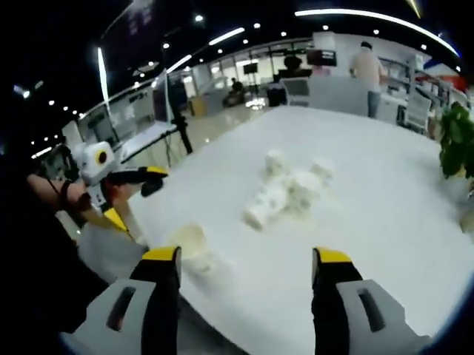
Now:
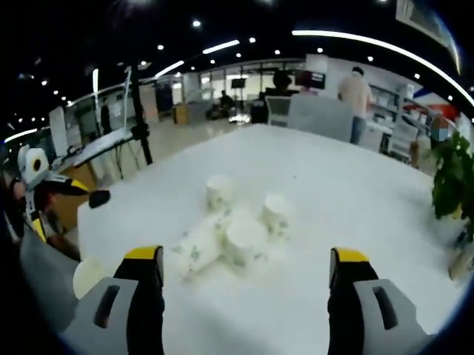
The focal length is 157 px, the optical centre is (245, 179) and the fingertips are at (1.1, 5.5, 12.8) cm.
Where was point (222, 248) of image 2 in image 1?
[290, 198]
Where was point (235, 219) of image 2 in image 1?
[297, 174]
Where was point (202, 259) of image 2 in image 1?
[277, 207]
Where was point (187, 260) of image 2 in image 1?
[268, 209]
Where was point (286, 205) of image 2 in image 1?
[329, 164]
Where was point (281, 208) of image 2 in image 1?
[327, 166]
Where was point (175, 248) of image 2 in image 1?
[258, 201]
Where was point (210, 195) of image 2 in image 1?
[269, 163]
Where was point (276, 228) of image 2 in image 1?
[324, 180]
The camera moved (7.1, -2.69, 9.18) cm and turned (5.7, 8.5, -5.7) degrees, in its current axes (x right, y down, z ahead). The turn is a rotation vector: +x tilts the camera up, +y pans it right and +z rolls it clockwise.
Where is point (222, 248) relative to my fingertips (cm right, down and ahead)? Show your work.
Match in image 1: (290, 198)
Lens distortion: too large to triangulate
Depth ~ 20.9 cm
Right of the camera ~ -3.2 cm
Down from the camera ~ 9.9 cm
From the fingertips = (right, down, depth) - fingertips = (-3.2, 9.9, 20.9) - (1.1, 5.5, 12.8) = (-4.3, 4.4, 8.1) cm
If I closed now, would that point be between the fingertips? no
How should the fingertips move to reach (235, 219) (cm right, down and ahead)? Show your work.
Match in image 1: (297, 174)
Lens distortion: small
Without the rotation = (297, 174) rotated by (-5.7, -8.5, 5.7) degrees = (272, 193)
Disparity in x = 272 - 235 = 37 px
Pixels from centre = 272 - 245 = 27 px
Depth = (focal length * move right - pixels from centre * move ahead) / disparity = (157 * 7.1 - 27 * 9.18) / 37 = (1114.7 - 247.86) / 37 = 866.84 / 37 = 23.4 cm
Right of the camera = (x - centre x) * depth / focal length = (235 - 245) * 23.4 / 157 = -1.5 cm
Down from the camera = (y - centre y) * depth / focal length = (219 - 179) * 23.4 / 157 = 6.0 cm
From the fingertips = (right, down, depth) - fingertips = (-1.5, 6.0, 23.4) - (1.1, 5.5, 12.8) = (-2.6, 0.5, 10.6) cm
If I closed now, would that point be between the fingertips? no
